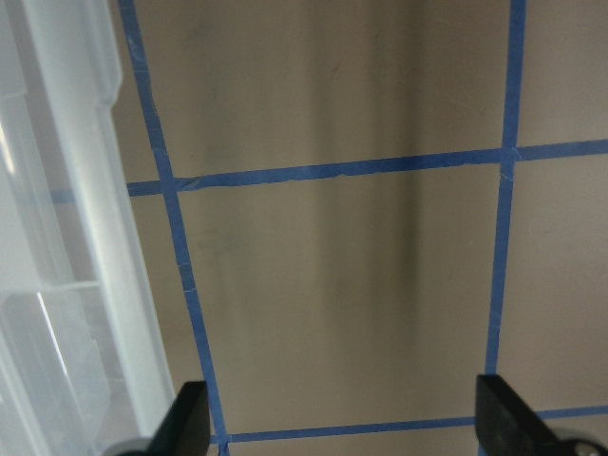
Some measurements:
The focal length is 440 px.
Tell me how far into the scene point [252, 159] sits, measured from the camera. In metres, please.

About 0.304 m.

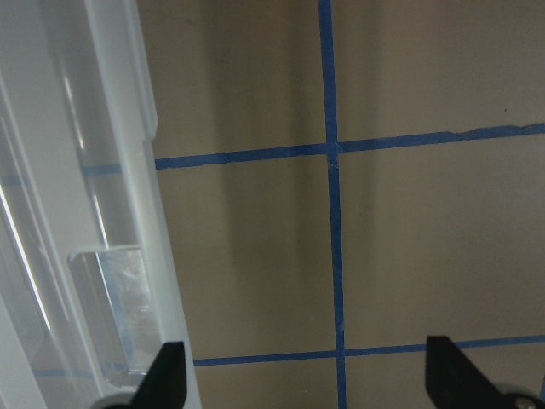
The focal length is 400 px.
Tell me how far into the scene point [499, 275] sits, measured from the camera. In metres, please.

About 0.405 m.

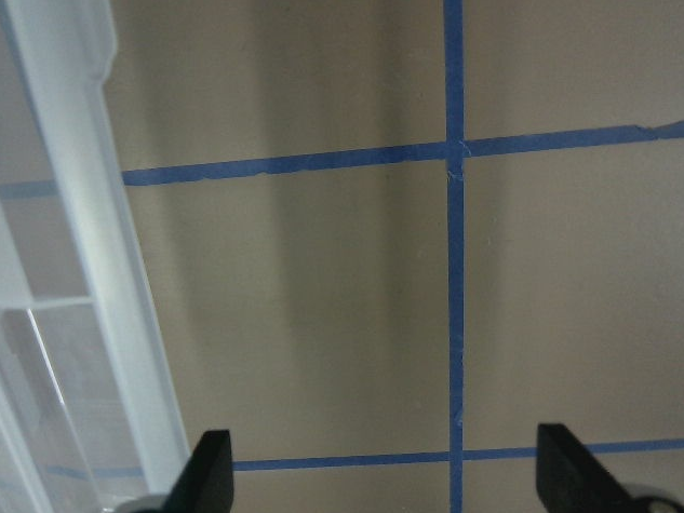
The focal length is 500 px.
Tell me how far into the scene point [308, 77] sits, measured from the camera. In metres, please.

About 0.280 m.

